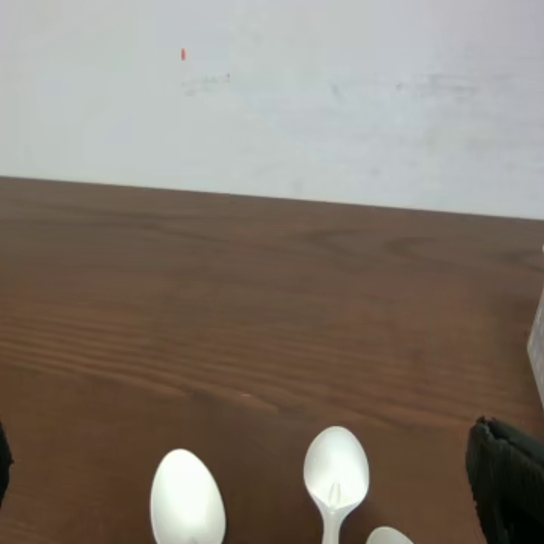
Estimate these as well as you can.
How far ahead, along the approach direction, is the spoon at (336, 463) from the gripper fingers? No need to be exact.

5 inches or so.

left or right of the jaws: the spoon at (336, 463)

It's right for the spoon at (336, 463).

Determine the vertical component, in the gripper camera image, of the spoon at (336, 463)'s offset from the gripper's pointing line. No need to be exact.

Shift 6 inches down to line up.

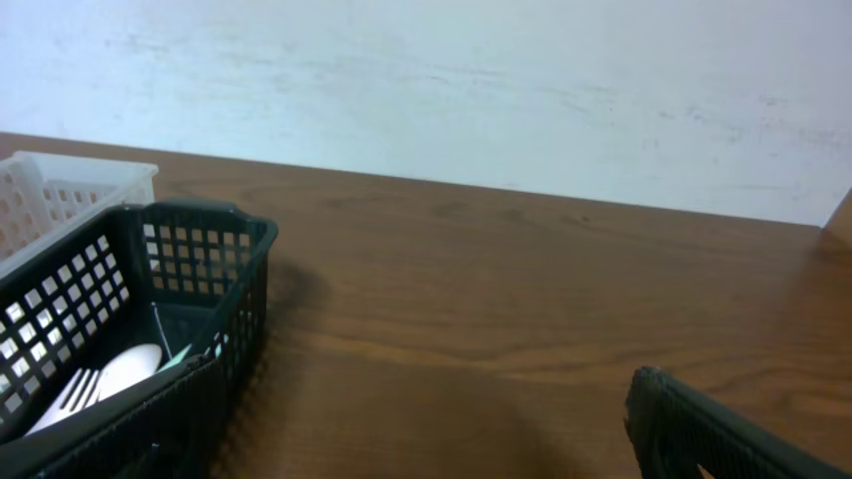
How far ahead, along the approach direction, is the white fork from the gripper fingers? No need to be exact.

5 inches or so.

left or right of the jaws: the black basket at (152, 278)

It's left for the black basket.

Determine the vertical component, in the gripper camera image, of the white fork's offset from the gripper's pointing line. No need to be exact.

Shift 5 inches down to line up.

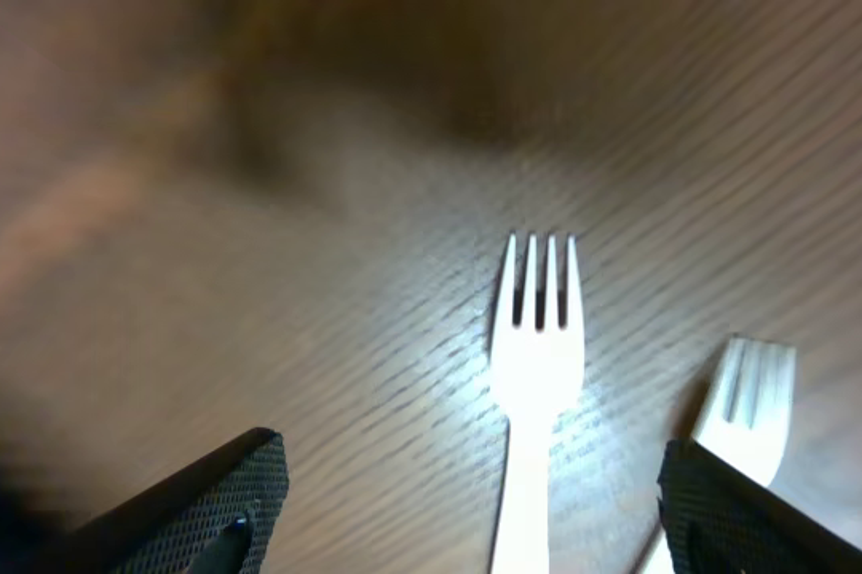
How far ahead, along the approach direction, is the white fork at (535, 356) from the gripper fingers? No need to be exact.

2 inches or so.

left or right of the jaws: the white fork at (535, 356)

It's right for the white fork at (535, 356).

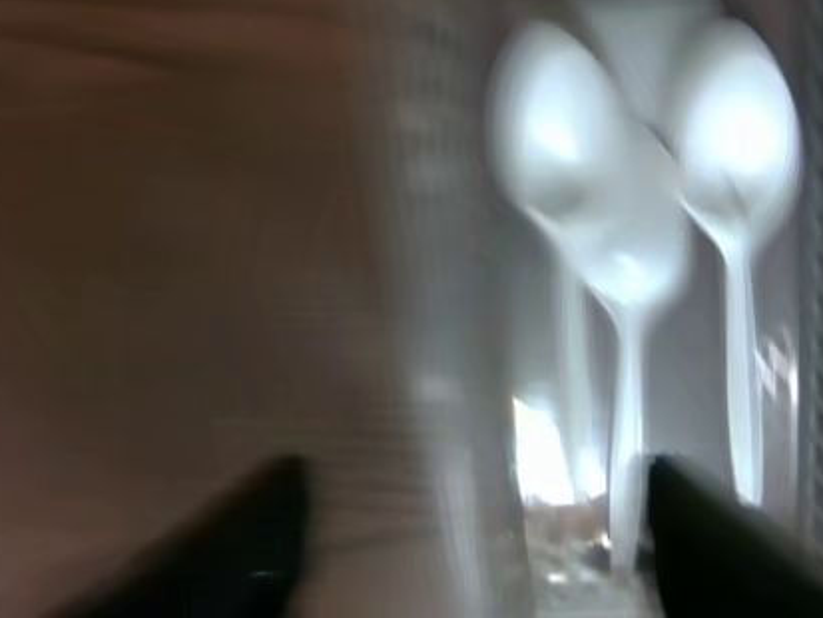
How far ahead, along the approach direction, is the spoon at (736, 142) from the gripper fingers? No need to be exact.

5 inches or so.

left or right of the jaws: the spoon at (736, 142)

It's right for the spoon at (736, 142).

